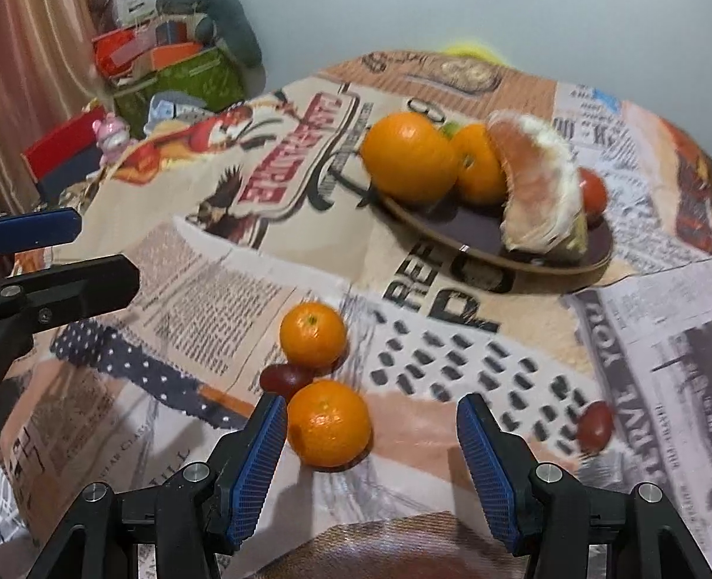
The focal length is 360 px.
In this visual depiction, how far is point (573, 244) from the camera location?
7.15 inches

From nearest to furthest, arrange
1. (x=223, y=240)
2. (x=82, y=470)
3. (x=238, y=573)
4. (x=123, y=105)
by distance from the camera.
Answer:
(x=238, y=573) < (x=82, y=470) < (x=223, y=240) < (x=123, y=105)

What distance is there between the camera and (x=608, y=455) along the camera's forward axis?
0.140 metres

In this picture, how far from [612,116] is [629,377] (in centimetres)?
42.3

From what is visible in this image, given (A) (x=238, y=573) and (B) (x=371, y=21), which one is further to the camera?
(B) (x=371, y=21)

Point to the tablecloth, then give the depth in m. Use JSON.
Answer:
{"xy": [675, 347], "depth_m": 0.169}

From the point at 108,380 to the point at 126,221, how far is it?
0.185 metres

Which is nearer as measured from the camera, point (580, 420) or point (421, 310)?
point (580, 420)

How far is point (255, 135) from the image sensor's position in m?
0.366

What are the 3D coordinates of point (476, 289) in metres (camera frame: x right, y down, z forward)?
(0.073, -0.001, 0.212)

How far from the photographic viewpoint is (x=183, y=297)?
22.0 centimetres

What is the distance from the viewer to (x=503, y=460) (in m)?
0.079

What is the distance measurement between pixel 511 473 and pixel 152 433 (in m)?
0.168

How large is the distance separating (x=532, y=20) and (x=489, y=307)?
122.8 cm

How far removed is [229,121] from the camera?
1.199 ft

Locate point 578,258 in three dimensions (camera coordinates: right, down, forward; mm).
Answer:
(135, -21, 192)

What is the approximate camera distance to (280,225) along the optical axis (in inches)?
10.16

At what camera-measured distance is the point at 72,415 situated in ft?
0.521
